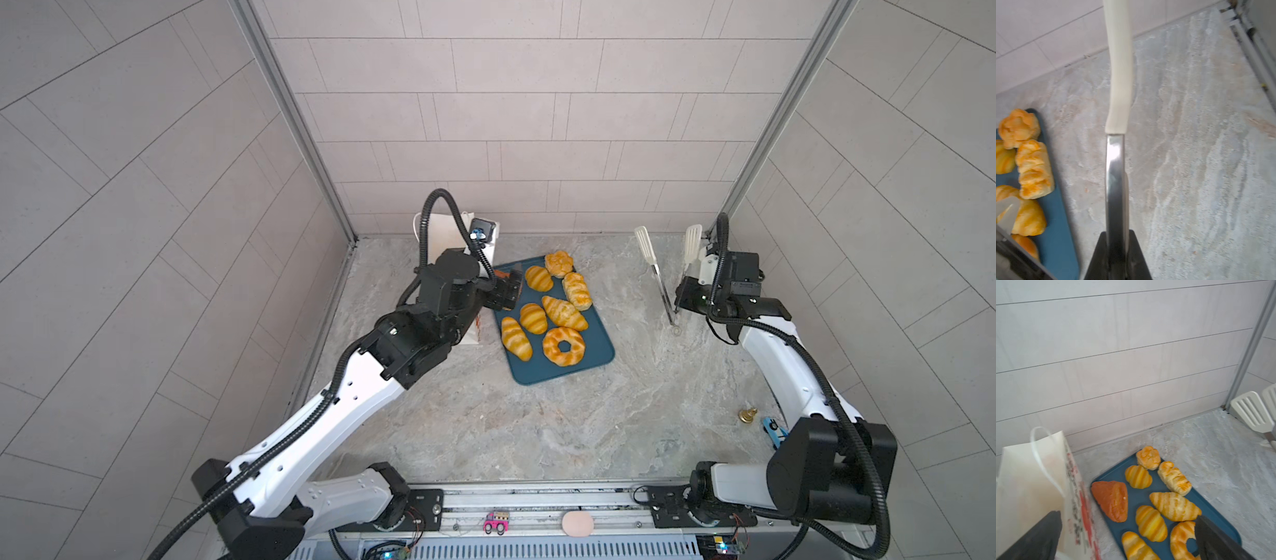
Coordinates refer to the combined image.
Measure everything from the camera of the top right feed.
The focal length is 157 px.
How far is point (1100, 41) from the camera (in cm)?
40.1
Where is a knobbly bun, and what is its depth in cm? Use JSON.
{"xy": [1019, 127], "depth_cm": 33.7}
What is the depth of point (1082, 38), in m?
0.389
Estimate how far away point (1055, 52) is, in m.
0.411
